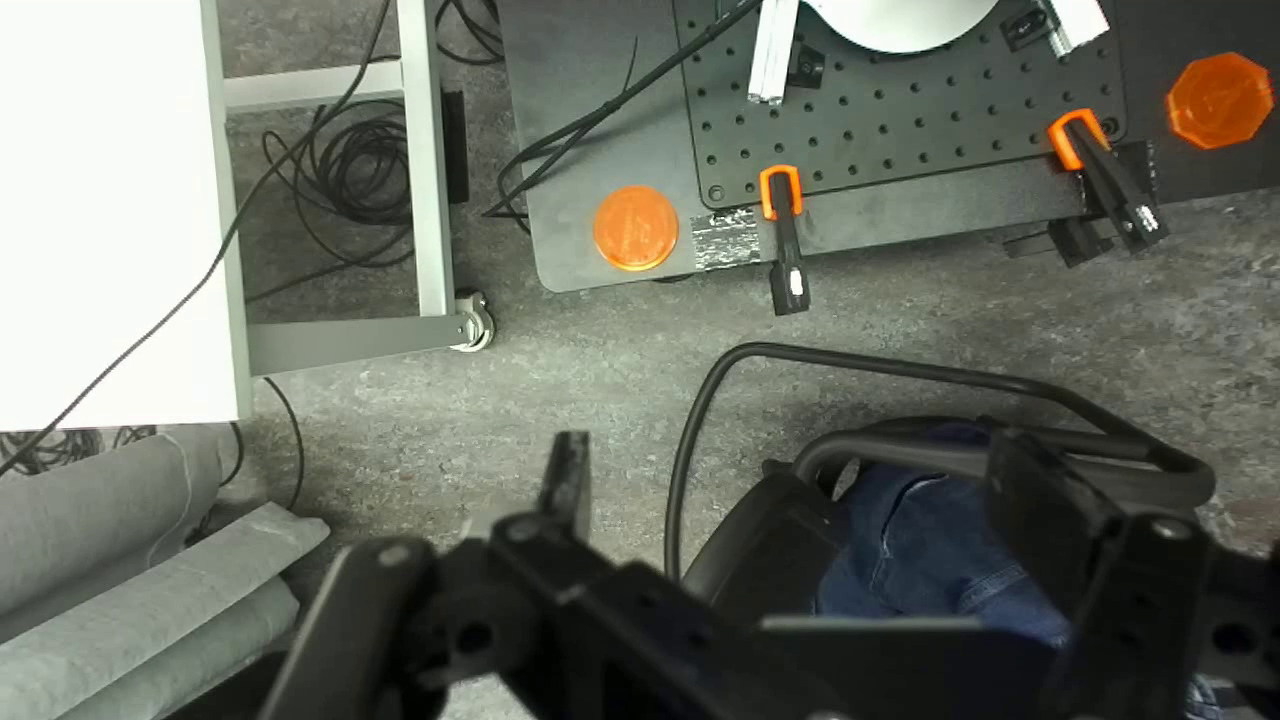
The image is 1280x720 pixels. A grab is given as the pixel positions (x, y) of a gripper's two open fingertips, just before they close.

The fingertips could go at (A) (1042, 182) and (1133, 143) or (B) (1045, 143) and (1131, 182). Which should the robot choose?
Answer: A

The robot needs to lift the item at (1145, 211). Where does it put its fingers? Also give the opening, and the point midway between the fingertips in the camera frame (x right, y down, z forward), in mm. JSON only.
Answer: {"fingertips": [[1085, 227], [1137, 165]], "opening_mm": 55, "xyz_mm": [335, -119, 526]}

